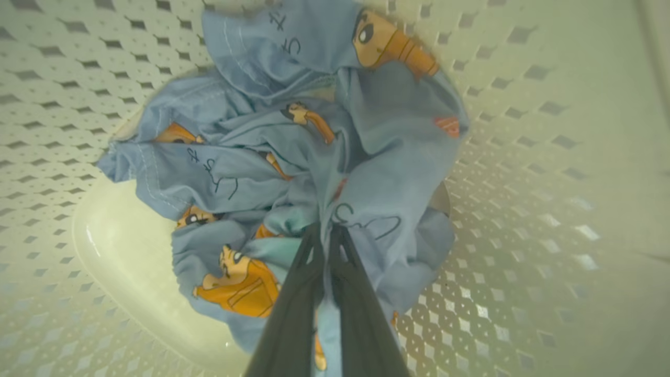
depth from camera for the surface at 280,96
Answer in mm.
About 141 millimeters.
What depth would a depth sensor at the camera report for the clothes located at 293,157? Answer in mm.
About 137 millimeters.
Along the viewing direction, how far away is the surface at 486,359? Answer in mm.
About 122 millimeters.
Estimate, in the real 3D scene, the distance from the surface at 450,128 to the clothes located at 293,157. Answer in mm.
About 78 millimeters.
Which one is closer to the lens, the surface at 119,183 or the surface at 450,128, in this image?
The surface at 450,128.
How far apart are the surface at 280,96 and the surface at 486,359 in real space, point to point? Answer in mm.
About 172 millimeters.
